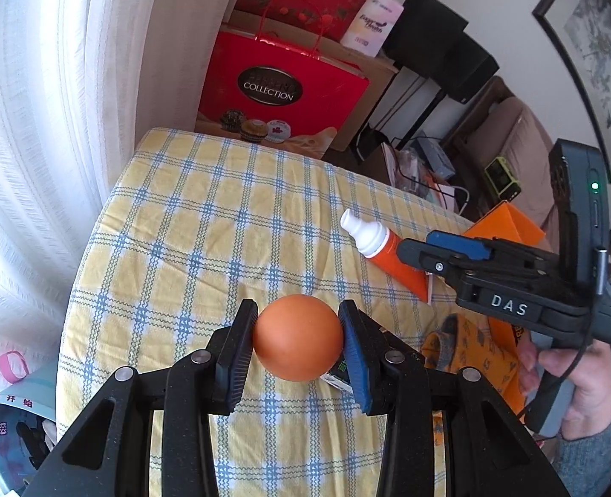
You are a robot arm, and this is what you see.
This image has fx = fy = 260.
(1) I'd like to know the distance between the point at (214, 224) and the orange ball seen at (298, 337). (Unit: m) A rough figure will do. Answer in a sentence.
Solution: I'd say 0.13 m.
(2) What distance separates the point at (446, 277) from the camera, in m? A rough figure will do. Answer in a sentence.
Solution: The point at (446, 277) sits about 0.15 m away.
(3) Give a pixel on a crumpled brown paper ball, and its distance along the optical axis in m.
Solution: This image doesn't seem to have a crumpled brown paper ball in it.
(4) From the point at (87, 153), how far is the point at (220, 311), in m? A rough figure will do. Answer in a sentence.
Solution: I'd say 0.18 m.
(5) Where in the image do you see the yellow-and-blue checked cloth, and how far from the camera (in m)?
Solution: (223, 238), 0.20 m
